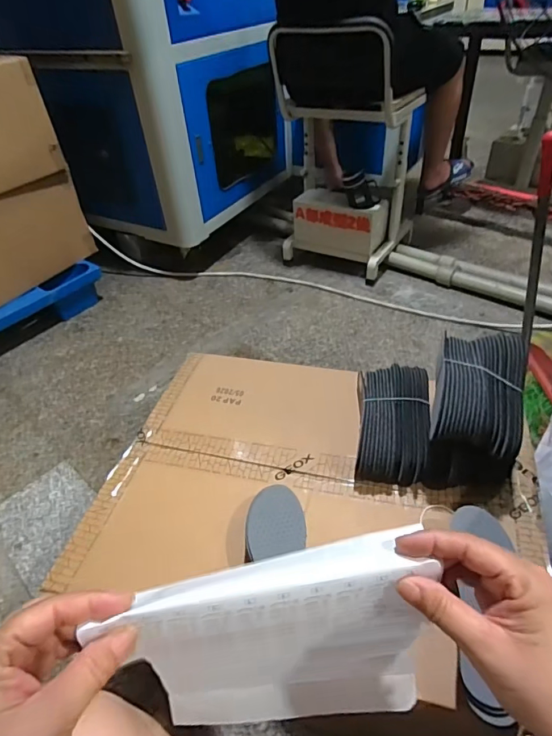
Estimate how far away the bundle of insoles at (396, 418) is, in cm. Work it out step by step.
Opposite edges: (397, 364), (392, 486)
Physical size ~ 18.2 cm
Size in the image = sqrt((397 - 392)**2 + (486 - 364)**2) = 122 px
Focal length ~ 440 px
Depth = focal length * physical size / size in the image = 440 * 18.2 / 122 = 65.6 cm
